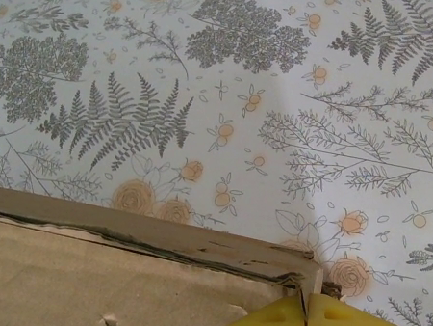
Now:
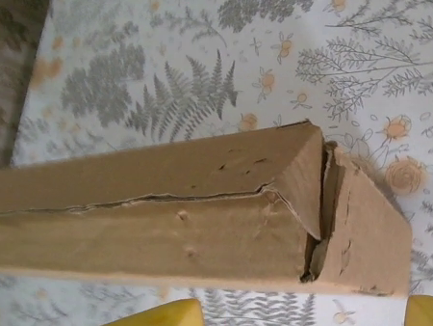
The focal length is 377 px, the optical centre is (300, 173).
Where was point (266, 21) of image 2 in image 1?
[238, 67]
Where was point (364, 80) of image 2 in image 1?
[329, 163]
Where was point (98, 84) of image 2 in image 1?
[18, 70]
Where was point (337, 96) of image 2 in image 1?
[297, 171]
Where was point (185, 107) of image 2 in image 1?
[121, 131]
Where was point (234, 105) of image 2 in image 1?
[180, 146]
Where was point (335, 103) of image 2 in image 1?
[293, 178]
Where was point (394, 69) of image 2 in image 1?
[361, 161]
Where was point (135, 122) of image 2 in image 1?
[53, 129]
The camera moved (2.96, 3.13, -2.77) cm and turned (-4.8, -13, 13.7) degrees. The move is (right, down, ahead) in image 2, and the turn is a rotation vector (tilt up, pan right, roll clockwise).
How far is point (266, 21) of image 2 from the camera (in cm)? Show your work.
Match in image 1: (238, 67)
Lens distortion: small
Without the rotation = (238, 67) rotated by (4.8, 13, -13.7) degrees = (296, 42)
Shift in x = 296 − 266 = 30 px
Pixels from centre = 296 − 300 = -4 px
Depth = (focal length × move right − pixels from centre × move ahead) ÷ shift = (377 × 2.96 − (-4) × (-2.77)) ÷ 30 = (1115.92 − 11.08) ÷ 30 = 1104.84 ÷ 30 = 36.8 cm
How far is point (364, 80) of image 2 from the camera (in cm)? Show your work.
Match in image 1: (329, 163)
Lens distortion: small
Without the rotation = (329, 163) rotated by (4.8, 13, -13.7) degrees = (410, 113)
Shift in x = 410 − 364 = 46 px
Pixels from centre = 410 − 300 = 110 px
Depth = (focal length × move right − pixels from centre × move ahead) ÷ shift = (377 × 2.96 − 110 × (-2.77)) ÷ 46 = (1115.92 − (-304.7)) ÷ 46 = 1420.62 ÷ 46 = 30.9 cm
